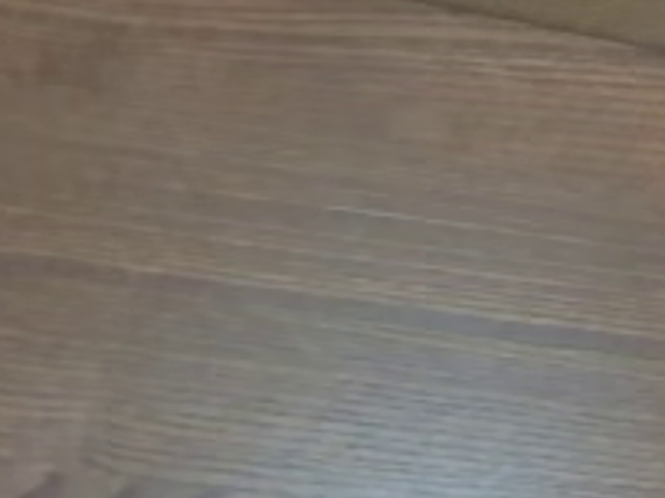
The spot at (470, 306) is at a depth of 48.0 centimetres.
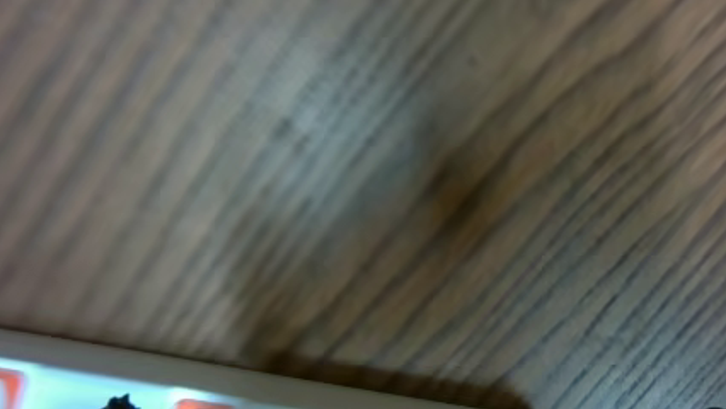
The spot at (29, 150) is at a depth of 16.2 centimetres.
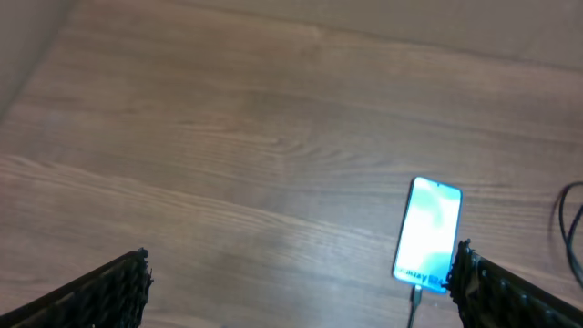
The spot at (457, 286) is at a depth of 9.1 centimetres.
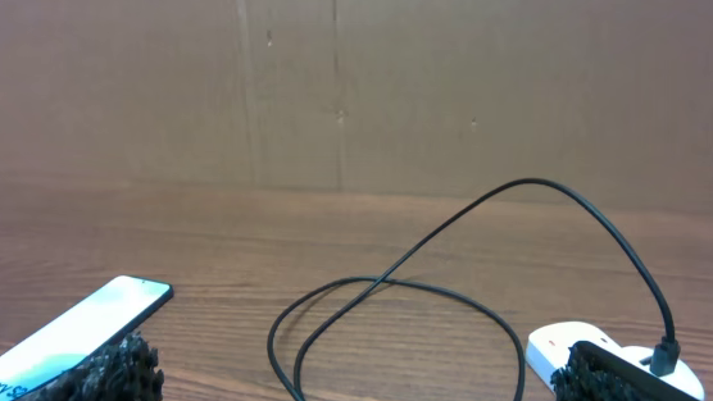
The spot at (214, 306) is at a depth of 40.8 centimetres.
